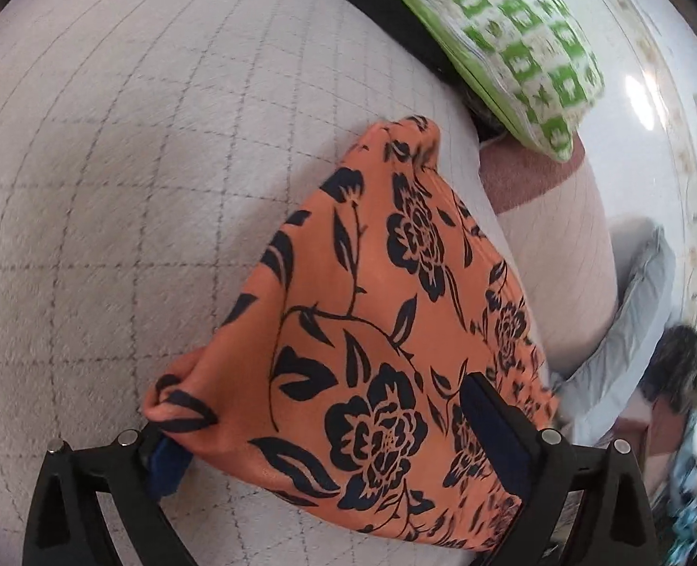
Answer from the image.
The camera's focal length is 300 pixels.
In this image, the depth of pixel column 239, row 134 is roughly 13 centimeters.
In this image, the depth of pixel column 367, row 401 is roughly 11 centimeters.
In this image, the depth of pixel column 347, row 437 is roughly 10 centimeters.
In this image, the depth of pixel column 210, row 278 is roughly 11 centimeters.
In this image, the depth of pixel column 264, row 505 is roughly 10 centimeters.
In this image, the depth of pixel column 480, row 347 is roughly 22 centimeters.
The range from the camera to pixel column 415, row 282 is 16 centimeters.
